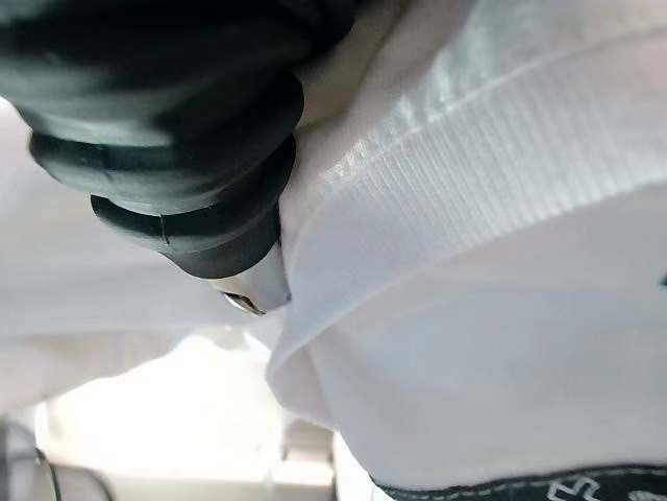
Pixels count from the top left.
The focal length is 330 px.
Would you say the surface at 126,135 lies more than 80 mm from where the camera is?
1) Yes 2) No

2

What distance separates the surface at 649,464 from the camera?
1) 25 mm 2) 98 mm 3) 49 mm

2

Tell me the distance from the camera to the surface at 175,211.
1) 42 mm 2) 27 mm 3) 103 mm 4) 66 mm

4

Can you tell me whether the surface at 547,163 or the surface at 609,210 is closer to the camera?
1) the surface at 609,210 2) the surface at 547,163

2

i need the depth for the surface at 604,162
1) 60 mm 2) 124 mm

1

